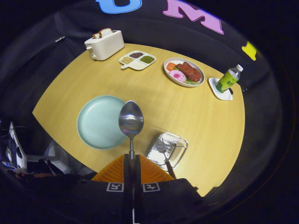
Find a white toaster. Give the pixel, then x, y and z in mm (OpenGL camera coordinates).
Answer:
(105, 46), at (-202, 397, -385)

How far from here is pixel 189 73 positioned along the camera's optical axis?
39.6cm

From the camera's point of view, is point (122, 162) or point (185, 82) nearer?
point (122, 162)

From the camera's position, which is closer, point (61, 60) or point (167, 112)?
point (167, 112)

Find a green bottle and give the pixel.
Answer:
[228, 80]

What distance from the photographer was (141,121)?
16.9 cm

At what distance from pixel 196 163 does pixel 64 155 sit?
4.486 feet

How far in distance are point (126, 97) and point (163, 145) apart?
0.762ft

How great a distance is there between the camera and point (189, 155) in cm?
28.9

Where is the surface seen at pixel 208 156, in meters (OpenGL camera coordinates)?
(0.217, -0.173, -0.286)

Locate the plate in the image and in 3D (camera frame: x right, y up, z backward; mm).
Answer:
(96, 122), at (-184, -40, -322)

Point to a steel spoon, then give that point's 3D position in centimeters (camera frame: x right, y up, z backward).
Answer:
[131, 119], at (-2.9, -1.5, -16.3)

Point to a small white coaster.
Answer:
(225, 96)

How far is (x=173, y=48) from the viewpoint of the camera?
52.8 cm

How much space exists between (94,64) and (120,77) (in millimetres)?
234

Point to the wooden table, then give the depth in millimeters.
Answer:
(180,115), 348 millimeters

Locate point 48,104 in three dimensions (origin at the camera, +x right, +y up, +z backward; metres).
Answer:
(-0.538, 0.058, -0.344)

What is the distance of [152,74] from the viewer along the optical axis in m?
0.426

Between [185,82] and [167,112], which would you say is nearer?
[167,112]

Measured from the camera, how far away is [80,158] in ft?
0.884

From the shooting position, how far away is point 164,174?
8.5cm

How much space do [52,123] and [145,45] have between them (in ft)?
2.492

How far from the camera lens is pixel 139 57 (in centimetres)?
45.7
